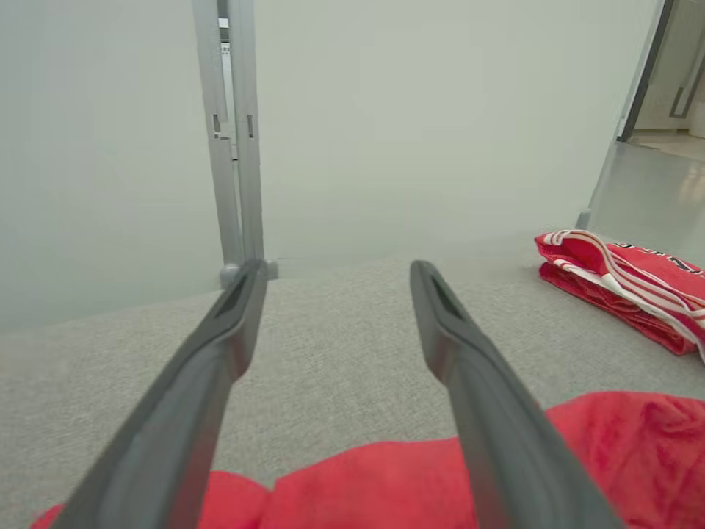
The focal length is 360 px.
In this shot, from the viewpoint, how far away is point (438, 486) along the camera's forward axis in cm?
14.7

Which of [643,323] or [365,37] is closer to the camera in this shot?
[643,323]

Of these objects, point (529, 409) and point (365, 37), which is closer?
point (529, 409)

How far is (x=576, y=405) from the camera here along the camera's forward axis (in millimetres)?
185

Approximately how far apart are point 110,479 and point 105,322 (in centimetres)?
31.5

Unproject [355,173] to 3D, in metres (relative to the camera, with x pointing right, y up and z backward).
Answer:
(0.004, 0.174, -0.683)

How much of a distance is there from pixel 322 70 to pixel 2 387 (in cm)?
56.3

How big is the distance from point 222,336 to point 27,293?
65.2 cm

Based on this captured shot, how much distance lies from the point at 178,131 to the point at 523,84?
70.5cm

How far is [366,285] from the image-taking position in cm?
37.9

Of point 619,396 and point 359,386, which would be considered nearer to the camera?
point 619,396

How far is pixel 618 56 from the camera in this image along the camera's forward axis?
867 mm

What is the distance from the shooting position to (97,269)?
0.548 metres

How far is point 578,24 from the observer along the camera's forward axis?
0.767m

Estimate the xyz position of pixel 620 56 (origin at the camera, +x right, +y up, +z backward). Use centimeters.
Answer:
(65.4, 50.6, -87.1)

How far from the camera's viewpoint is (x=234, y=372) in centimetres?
8.1

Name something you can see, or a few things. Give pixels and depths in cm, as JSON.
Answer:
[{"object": "grey post", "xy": [231, 131], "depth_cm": 54.8}, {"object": "red cloth", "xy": [635, 455], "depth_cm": 16.9}, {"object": "jersey", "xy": [664, 301], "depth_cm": 32.1}]

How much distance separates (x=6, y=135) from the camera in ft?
1.368
